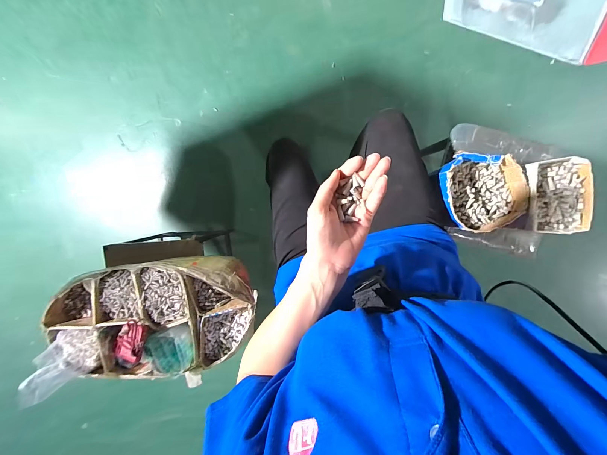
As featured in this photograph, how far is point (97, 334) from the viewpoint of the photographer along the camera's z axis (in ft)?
2.268

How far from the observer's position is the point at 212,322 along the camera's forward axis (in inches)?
28.36

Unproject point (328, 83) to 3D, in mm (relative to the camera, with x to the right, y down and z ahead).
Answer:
(97, -561, 1040)

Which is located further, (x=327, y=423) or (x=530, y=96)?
(x=530, y=96)

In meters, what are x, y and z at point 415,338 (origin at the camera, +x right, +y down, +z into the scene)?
(0.100, 0.099, 0.238)

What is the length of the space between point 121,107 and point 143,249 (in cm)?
65.5

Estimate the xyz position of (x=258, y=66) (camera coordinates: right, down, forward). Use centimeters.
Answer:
(-17.8, -64.5, 107.0)

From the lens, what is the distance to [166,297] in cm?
67.8

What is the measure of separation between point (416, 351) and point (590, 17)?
0.344 meters

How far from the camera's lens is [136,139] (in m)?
1.200

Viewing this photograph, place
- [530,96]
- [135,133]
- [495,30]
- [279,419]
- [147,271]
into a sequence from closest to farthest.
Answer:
[279,419]
[495,30]
[147,271]
[530,96]
[135,133]

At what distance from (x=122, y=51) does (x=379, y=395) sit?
1.511 m

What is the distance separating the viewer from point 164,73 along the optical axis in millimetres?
1114

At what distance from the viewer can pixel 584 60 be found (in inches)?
10.24

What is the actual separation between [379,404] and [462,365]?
69mm

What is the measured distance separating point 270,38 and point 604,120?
131.9 cm

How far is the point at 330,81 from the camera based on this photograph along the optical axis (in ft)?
3.406

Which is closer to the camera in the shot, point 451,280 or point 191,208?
point 451,280

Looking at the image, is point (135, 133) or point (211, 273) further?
point (135, 133)

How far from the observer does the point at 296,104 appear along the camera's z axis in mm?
1052

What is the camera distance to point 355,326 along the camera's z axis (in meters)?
0.268

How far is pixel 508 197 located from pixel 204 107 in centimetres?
107.1

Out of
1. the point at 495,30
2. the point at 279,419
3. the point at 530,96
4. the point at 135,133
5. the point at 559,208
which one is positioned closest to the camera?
the point at 279,419
